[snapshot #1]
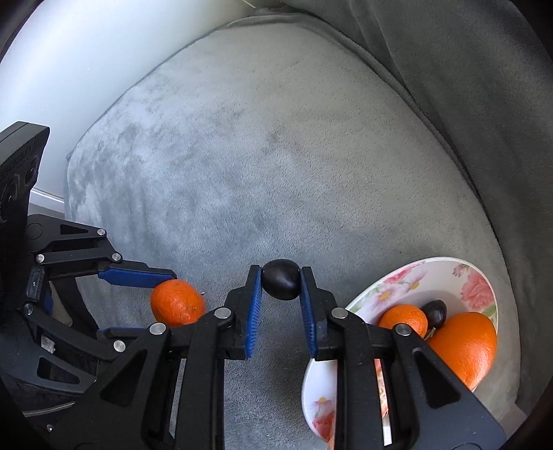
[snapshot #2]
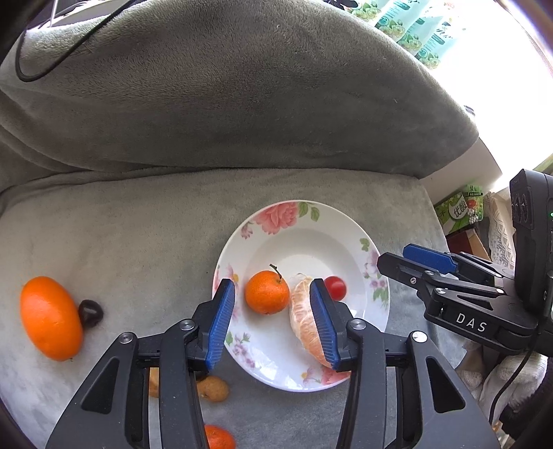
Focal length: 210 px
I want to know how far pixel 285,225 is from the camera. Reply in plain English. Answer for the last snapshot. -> The camera sees pixel 285,225 at a depth of 20.4 cm.
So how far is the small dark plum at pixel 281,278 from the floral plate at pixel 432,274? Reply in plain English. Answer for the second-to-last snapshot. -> The actual distance between the small dark plum at pixel 281,278 and the floral plate at pixel 432,274 is close to 10.6 cm.
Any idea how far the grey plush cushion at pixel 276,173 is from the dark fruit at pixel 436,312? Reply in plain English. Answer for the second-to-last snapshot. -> Between the grey plush cushion at pixel 276,173 and the dark fruit at pixel 436,312, the distance is 16.6 cm.
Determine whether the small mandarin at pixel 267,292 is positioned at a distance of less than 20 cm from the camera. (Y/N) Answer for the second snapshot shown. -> Y.
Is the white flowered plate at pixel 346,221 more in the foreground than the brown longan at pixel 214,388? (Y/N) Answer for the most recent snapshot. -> N.
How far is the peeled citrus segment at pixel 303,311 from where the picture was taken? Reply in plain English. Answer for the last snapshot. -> The distance between the camera and the peeled citrus segment at pixel 303,311 comes out to 16.6 cm.
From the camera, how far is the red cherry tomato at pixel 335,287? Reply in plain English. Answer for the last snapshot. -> The z-distance from the camera to the red cherry tomato at pixel 335,287 is 19.0 cm.
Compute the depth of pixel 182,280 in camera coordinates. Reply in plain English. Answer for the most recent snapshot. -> Seen from the camera, pixel 182,280 lies at a depth of 17.3 cm.
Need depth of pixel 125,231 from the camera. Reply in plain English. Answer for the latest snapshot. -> The distance between the camera and pixel 125,231 comes out to 17.0 cm.
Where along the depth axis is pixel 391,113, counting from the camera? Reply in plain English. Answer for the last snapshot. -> The estimated depth of pixel 391,113 from the camera is 19.0 cm.
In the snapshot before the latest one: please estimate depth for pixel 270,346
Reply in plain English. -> From the lens, pixel 270,346 is about 14.2 cm away.
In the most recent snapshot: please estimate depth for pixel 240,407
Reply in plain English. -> The depth at pixel 240,407 is 13.9 cm.
